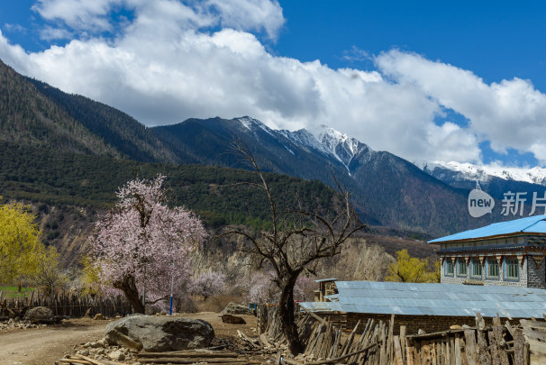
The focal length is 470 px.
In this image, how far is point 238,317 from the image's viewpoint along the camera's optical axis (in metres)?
27.2

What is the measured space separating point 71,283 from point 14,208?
35284 millimetres

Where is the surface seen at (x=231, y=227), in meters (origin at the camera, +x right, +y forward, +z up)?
(-6.29, 71.98, -6.93)

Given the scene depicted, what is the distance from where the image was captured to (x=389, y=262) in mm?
72544

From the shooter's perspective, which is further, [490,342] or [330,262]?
[330,262]

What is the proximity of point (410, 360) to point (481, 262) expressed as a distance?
91.2 feet

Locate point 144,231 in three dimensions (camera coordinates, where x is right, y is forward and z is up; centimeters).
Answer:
(-667, 2508, -258)

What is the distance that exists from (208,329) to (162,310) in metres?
21.9

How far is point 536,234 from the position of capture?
31.5 m

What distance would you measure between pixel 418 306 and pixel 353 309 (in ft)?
10.1

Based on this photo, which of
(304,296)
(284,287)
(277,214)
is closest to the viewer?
(284,287)

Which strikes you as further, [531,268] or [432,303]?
[531,268]

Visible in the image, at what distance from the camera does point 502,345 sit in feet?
35.4

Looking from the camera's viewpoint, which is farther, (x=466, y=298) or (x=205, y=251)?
(x=205, y=251)

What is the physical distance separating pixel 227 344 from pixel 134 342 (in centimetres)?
363

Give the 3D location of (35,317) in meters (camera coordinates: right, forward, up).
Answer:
(-11.49, 23.52, -6.60)

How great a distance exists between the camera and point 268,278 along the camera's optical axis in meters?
51.5

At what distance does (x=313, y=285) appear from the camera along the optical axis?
5962cm

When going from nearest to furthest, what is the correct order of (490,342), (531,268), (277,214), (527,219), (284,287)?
(490,342)
(284,287)
(277,214)
(531,268)
(527,219)

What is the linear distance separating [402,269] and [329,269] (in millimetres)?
13216

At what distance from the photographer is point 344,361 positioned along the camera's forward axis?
14.8 metres

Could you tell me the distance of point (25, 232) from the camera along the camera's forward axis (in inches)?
990

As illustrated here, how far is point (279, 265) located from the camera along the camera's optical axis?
1739 cm
